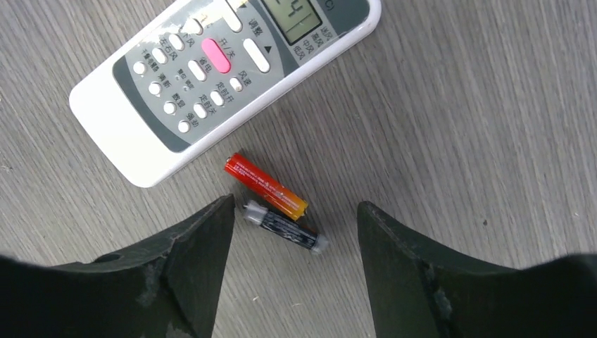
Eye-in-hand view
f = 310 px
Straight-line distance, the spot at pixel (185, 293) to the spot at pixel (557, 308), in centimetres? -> It comes to 8.5cm.
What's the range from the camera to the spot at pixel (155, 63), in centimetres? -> 12.3cm, roughly.
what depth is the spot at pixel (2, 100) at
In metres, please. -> Roughly 0.147m.
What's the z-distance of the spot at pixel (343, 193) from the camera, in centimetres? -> The spot at pixel (343, 193) sits about 15.1cm away.
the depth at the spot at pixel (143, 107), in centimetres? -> Approximately 12.8cm.
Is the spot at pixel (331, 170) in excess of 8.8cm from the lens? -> yes
